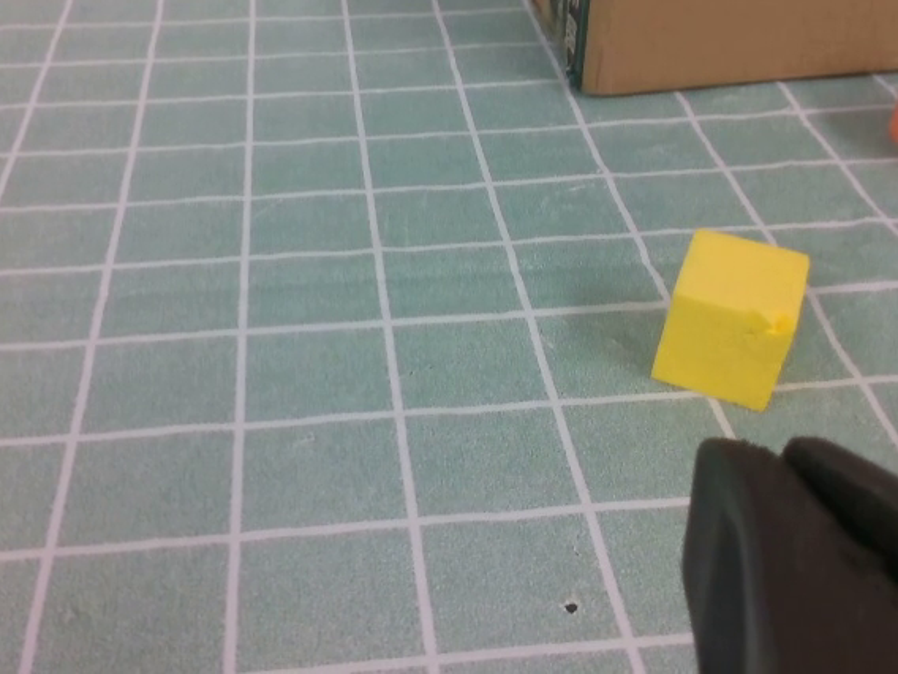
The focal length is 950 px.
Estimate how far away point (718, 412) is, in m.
0.292
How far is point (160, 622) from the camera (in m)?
0.243
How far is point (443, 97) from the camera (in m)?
0.439
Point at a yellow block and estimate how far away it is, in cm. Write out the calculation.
Location: (740, 287)
Opposite edges: (709, 394), (755, 243)
Size in pixels = sqrt((755 - 709)**2 + (394 - 243)**2) = 158 px
Real size ~ 4.8 cm
Depth = focal length * real size / size in pixels = 950 * 4.8 / 158 = 28.9 cm
